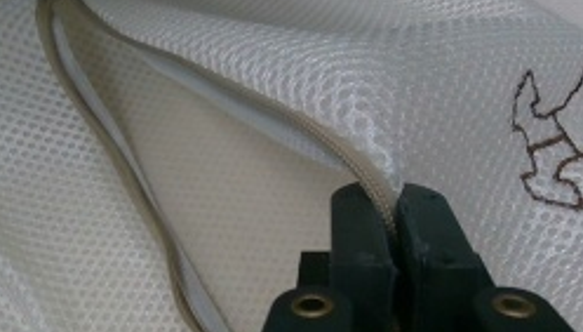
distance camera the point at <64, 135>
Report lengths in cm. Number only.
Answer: 20.0
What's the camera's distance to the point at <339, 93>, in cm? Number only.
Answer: 13.4
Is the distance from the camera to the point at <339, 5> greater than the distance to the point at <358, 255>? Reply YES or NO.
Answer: YES
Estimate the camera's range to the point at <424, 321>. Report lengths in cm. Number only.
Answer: 7.5
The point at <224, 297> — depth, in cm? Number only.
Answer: 18.7
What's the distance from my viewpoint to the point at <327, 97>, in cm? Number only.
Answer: 13.5
